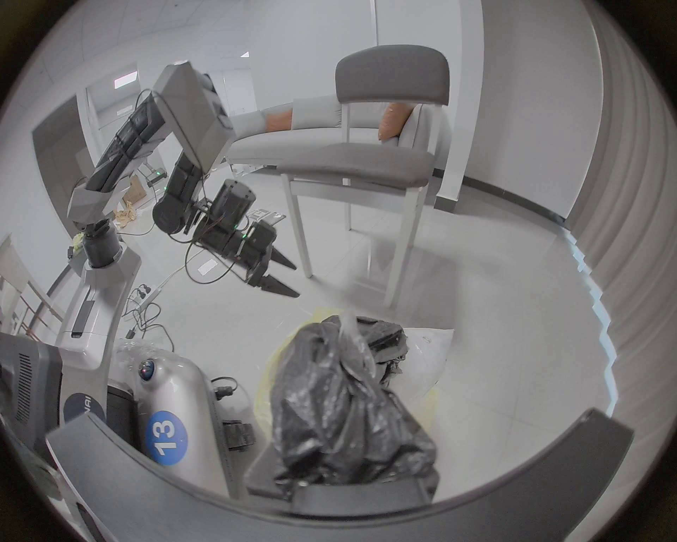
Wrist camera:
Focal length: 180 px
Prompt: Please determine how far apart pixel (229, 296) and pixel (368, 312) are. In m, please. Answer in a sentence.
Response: In the real scene, pixel (229, 296) and pixel (368, 312) are separated by 0.560 m, point to point.

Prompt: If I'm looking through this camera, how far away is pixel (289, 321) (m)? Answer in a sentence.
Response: The distance from the camera to pixel (289, 321) comes out to 0.601 m.

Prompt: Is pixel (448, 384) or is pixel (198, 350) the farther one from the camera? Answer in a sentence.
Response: Looking at pixel (448, 384) and pixel (198, 350), the one further back is pixel (198, 350).

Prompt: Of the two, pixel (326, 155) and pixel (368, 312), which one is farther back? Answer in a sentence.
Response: Of pixel (326, 155) and pixel (368, 312), the one farther from the camera is pixel (368, 312).

